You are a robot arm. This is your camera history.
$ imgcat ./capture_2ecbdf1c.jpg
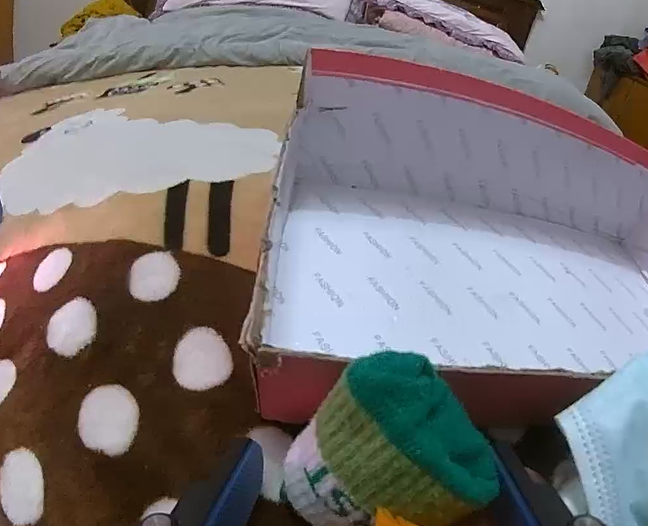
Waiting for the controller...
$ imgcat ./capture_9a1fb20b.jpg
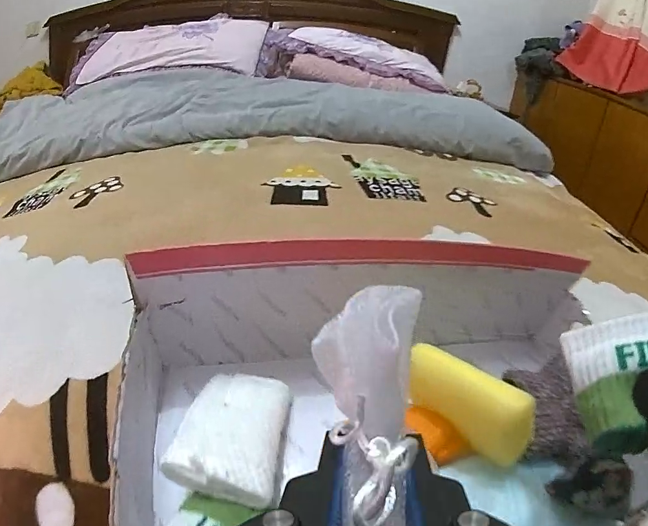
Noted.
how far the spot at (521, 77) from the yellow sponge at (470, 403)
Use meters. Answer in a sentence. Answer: My estimate is 2.374 meters.
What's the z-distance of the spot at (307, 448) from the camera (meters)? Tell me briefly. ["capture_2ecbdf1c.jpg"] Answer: Roughly 0.100 meters from the viewpoint.
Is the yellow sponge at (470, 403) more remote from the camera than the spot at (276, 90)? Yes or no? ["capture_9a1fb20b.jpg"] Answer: No.
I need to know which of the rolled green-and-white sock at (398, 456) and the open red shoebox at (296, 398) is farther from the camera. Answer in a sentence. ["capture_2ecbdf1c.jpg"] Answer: The open red shoebox is the more distant one.
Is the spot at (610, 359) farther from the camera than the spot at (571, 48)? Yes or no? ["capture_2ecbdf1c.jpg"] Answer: No.
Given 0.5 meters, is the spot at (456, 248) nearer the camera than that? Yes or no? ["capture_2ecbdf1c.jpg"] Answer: Yes.
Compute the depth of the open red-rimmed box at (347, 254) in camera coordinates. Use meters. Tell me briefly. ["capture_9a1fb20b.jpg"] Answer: Somewhere near 0.204 meters.
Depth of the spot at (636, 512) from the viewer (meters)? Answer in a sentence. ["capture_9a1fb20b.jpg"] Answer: That's 0.125 meters.
